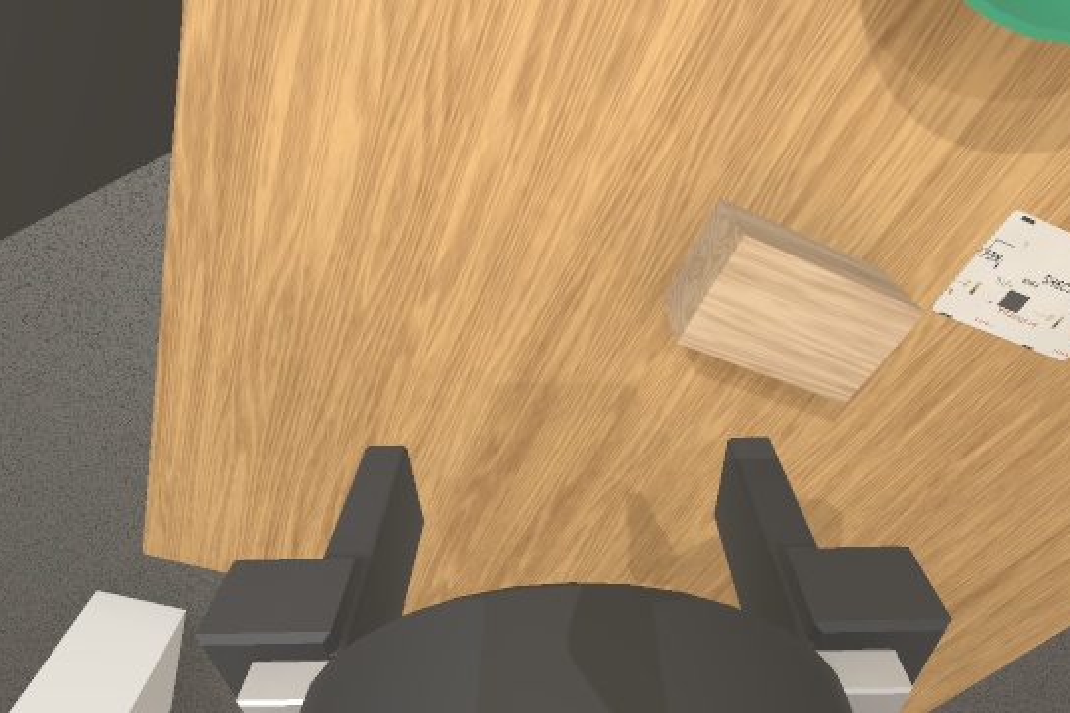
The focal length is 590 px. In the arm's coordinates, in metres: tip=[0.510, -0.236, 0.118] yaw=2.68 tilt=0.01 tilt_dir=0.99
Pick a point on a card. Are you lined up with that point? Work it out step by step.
Card: at (1041, 286)
Spot straight below the gripper: (561, 208)
Error right in the image ~ 0.224 m
Error up in the image ~ -0.045 m
Image right, in the arm's axes = (cos(yaw), sin(yaw)) = (cos(2.68), sin(2.68)) = (-0.895, 0.445)
Image up, in the arm's axes = (-sin(yaw), cos(yaw)) = (-0.445, -0.895)
Move = error right * image right + error up * image up = 0.224 * (-0.895, 0.445) + (-0.045) * (-0.445, -0.895) = (-0.180, 0.140) m
Target = tip + move = (0.510, -0.236) + (-0.180, 0.140) = (0.330, -0.096) m
Length of the move = sqrt((-0.180)**2 + 0.140**2) = 0.228 m
Lined up (within 0.02 m)? 0.228 >= 0.02, so no
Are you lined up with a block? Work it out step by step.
Block: at (785, 304)
Spot straight below the gripper: (561, 208)
Error right in the image ~ 0.088 m
Error up in the image ~ -0.027 m
Image right, in the arm's axes = (cos(yaw), sin(yaw)) = (cos(2.68), sin(2.68)) = (-0.895, 0.445)
Image up, in the arm's axes = (-sin(yaw), cos(yaw)) = (-0.445, -0.895)
Move = error right * image right + error up * image up = 0.088 * (-0.895, 0.445) + (-0.027) * (-0.445, -0.895) = (-0.067, 0.063) m
Target = tip + move = (0.510, -0.236) + (-0.067, 0.063) = (0.443, -0.173) m
Length of the move = sqrt((-0.067)**2 + 0.063**2) = 0.092 m
Lined up (within 0.02 m)? 0.092 >= 0.02, so no
